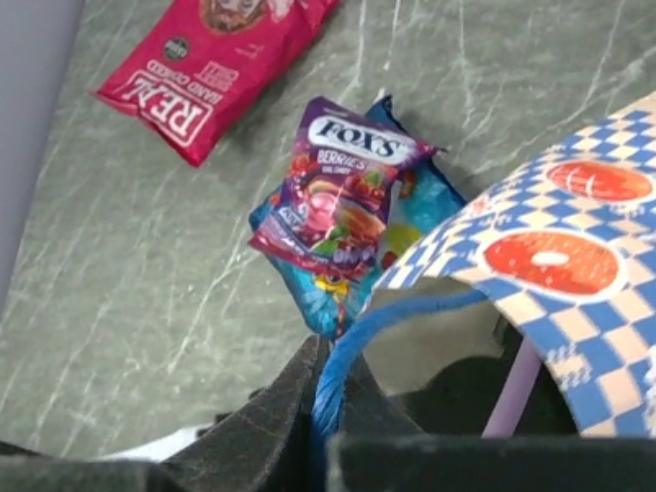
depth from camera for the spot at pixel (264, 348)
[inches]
24.7 inches
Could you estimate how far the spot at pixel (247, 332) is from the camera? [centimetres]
64.2 centimetres
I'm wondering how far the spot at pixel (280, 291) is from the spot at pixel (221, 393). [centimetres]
11.7 centimetres
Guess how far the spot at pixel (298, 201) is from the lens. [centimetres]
55.9 centimetres
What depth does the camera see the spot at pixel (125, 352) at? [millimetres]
717 millimetres
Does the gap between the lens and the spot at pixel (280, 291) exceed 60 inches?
no
